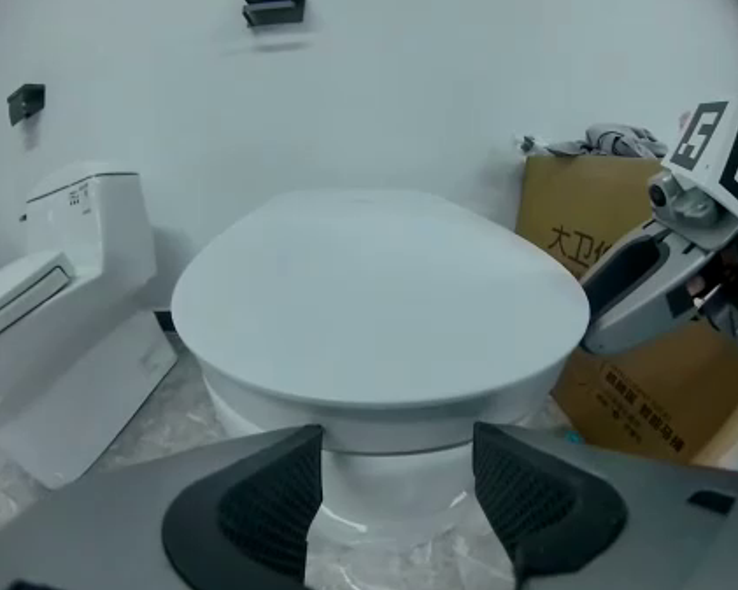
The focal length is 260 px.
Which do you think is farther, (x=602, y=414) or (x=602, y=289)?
(x=602, y=414)

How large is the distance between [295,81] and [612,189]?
0.877 meters

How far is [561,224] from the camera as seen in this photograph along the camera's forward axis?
597mm

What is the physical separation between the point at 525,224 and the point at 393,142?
504 mm

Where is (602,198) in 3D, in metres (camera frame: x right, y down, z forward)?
(0.521, -0.226, 0.446)

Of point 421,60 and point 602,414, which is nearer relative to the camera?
point 602,414

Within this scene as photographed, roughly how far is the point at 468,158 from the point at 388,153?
0.844 feet

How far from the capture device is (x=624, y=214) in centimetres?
38.9

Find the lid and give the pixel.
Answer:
(377, 296)

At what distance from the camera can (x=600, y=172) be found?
442 millimetres

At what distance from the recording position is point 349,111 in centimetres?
69.3

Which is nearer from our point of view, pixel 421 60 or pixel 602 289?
pixel 602 289

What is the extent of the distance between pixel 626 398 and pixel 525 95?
3.022ft

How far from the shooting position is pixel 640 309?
0.104 metres

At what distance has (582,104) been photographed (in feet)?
2.086

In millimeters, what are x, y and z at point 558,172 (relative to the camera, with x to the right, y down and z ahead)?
(516, -349, 587)

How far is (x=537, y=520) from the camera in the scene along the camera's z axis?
0.155 ft

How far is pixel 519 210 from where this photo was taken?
0.805 meters
